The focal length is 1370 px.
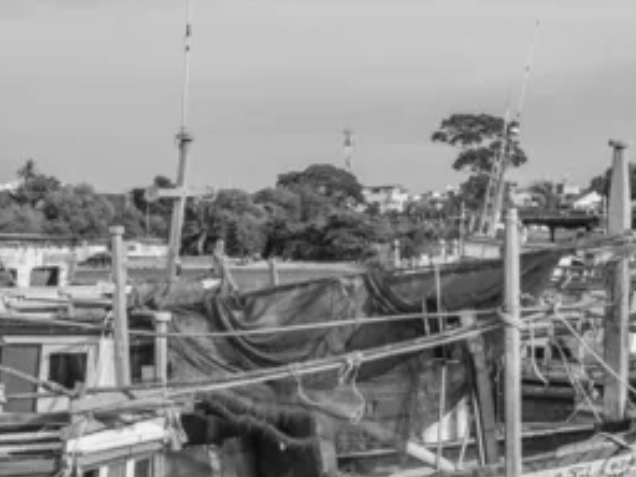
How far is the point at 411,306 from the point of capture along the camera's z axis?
47.7 ft

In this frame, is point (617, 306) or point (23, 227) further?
point (23, 227)

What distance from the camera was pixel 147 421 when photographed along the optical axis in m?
11.4

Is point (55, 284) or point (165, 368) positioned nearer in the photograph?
point (165, 368)

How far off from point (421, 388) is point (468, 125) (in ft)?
136

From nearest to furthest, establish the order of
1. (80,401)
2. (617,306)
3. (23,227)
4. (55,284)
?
(80,401) → (617,306) → (55,284) → (23,227)

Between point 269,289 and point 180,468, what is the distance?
7.15ft

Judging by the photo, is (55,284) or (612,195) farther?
(55,284)

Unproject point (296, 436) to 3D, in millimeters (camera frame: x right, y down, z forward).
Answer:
(-218, 2038, 14033)

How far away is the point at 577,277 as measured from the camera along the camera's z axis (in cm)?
2171

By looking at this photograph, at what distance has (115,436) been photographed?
36.4ft

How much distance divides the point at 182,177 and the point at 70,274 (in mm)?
3117

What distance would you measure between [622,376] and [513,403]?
4.13 meters

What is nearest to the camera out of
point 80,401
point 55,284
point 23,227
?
point 80,401

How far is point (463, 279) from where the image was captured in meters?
14.4

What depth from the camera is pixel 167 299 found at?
610 inches

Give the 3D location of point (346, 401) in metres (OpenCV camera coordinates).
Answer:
(0.30, 1.69, 14.17)

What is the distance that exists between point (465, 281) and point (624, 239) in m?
2.36

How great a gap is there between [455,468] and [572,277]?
8.01 m

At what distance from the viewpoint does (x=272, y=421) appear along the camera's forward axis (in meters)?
14.0

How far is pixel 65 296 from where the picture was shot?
16.9m

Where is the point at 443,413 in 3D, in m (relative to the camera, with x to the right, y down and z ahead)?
(1.37, 1.91, 14.80)

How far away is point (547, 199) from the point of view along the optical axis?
189 ft
